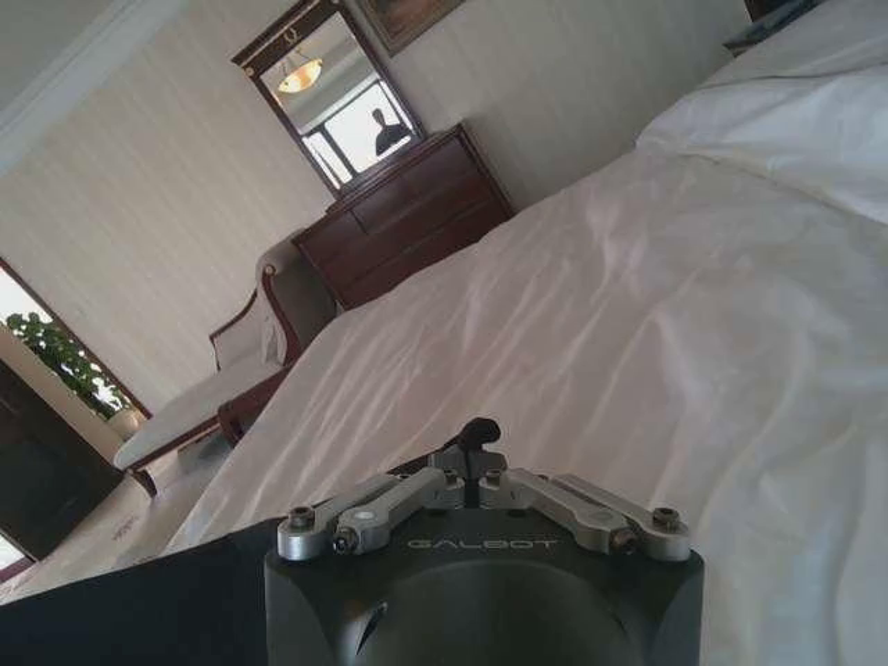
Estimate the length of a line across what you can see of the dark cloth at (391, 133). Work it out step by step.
Physical span ≈ 19.9 cm
Endpoints: (376, 144), (403, 125)
Span in pixels = √((403 - 376)² + (144 - 125)²) = 33 px
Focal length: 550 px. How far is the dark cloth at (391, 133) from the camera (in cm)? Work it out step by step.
Distance from the camera = focal length × physical span / span in pixels = 550 × 19.9 / 33 = 331.7 cm
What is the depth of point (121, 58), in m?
3.20
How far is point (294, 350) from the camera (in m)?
3.10
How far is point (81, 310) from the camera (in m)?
3.96
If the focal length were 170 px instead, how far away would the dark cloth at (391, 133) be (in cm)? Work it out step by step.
Distance from the camera = focal length × physical span / span in pixels = 170 × 19.9 / 33 = 102.5 cm
